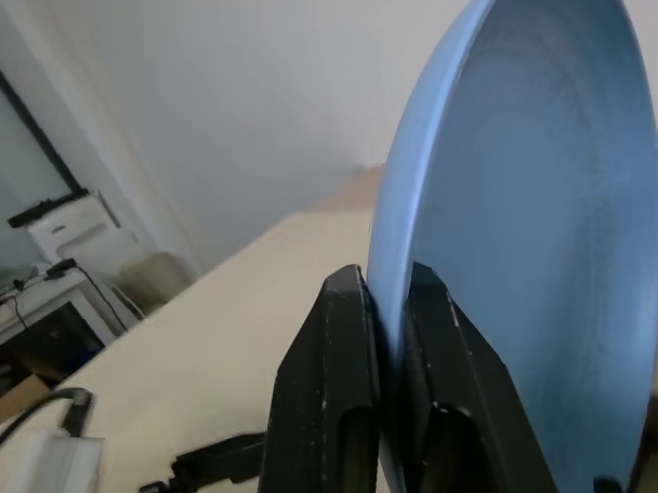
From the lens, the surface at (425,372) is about 2.4 inches away.
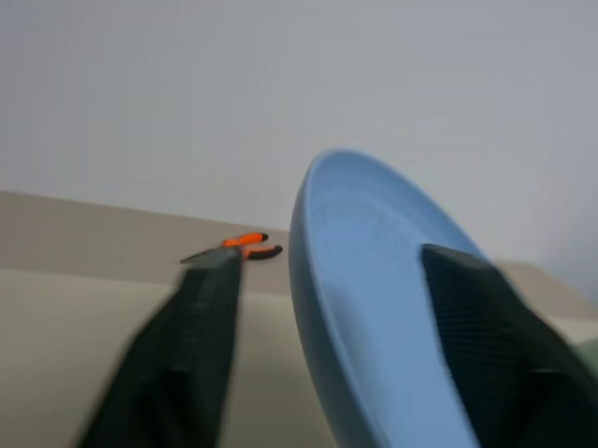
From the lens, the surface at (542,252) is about 32.8 inches away.
